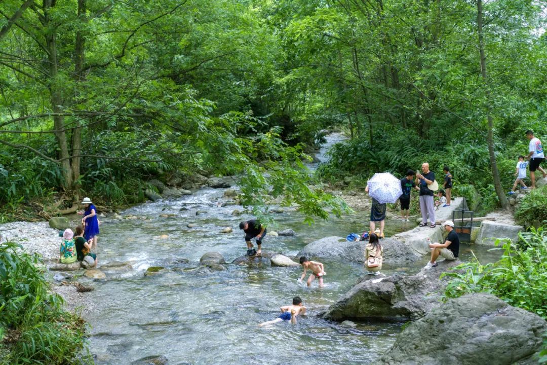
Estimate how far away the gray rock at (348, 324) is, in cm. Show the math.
Opposite edges: (341, 323), (356, 325)
Physical size ≈ 25.1 cm
Apparent size = √((356 − 341)² + (325 − 323)²) = 15 px
Focal length ≈ 480 px
Distance = focal length × physical size / apparent size = 480 × 25.1 / 15 = 803.2 cm
